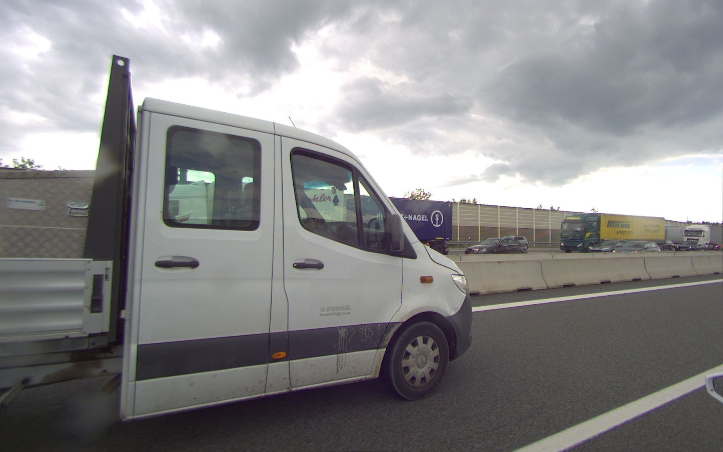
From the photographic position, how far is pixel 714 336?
216 inches

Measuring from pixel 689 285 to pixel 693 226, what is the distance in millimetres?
66544

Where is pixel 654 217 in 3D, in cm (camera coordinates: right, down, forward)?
(3391, -120, 4334)

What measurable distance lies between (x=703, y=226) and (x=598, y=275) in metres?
68.8

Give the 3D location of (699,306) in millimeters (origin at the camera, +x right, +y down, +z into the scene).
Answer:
(7089, 1579, 7841)

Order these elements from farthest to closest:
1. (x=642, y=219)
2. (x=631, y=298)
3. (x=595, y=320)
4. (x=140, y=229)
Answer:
(x=642, y=219), (x=631, y=298), (x=595, y=320), (x=140, y=229)

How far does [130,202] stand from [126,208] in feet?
0.20

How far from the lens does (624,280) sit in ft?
39.7

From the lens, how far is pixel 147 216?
234 cm

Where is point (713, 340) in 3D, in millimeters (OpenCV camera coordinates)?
(5028, 1546, 5346)

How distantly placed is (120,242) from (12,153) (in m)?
0.68

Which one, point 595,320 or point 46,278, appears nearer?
point 46,278

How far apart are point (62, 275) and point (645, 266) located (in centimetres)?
1690

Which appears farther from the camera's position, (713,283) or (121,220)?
(713,283)

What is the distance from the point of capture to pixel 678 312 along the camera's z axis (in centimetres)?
727

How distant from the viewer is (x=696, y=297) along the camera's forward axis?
9016mm

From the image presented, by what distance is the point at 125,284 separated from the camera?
2216mm

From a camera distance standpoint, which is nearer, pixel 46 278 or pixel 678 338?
pixel 46 278

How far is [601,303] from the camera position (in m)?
8.08

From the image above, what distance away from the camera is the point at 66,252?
2051mm

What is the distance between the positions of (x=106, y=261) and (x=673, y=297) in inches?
450

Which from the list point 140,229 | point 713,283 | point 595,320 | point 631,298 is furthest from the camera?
point 713,283

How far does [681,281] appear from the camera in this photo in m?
12.0
